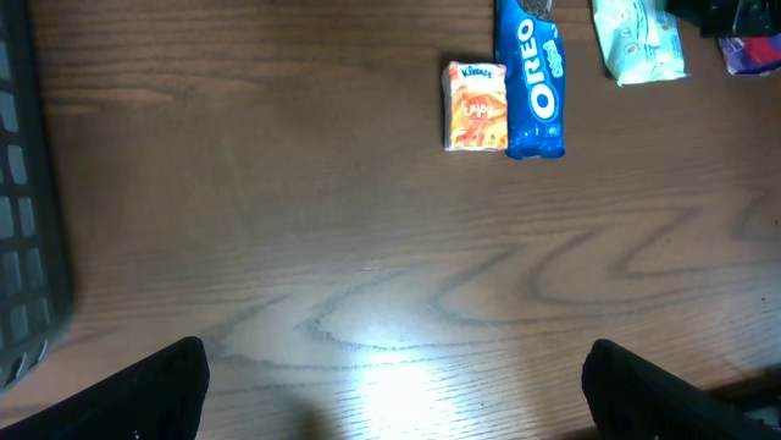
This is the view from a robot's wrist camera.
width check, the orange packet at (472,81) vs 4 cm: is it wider Yes.
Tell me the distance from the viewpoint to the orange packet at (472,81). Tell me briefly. I'd say 33.7 cm.
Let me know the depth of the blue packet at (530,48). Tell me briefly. Depth: 33.9 cm.
